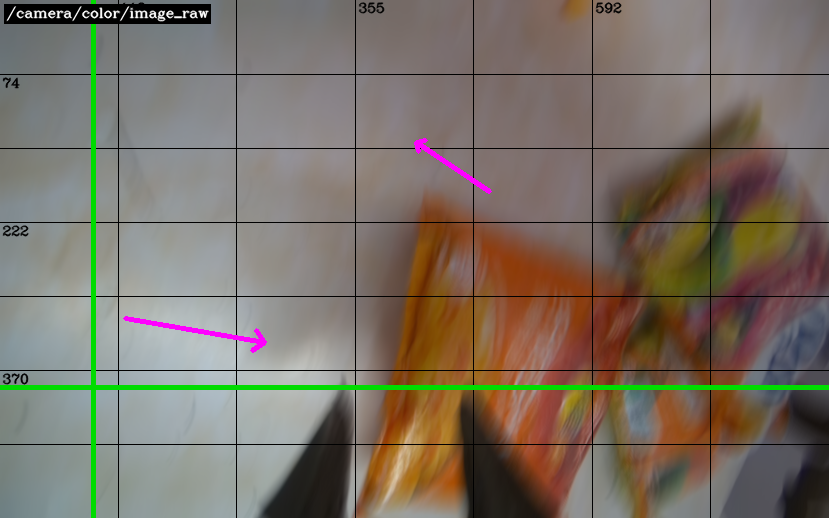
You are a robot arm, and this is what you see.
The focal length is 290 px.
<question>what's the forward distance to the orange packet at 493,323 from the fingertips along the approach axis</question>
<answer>roughly 0.045 m</answer>
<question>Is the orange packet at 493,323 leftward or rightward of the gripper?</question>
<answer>right</answer>
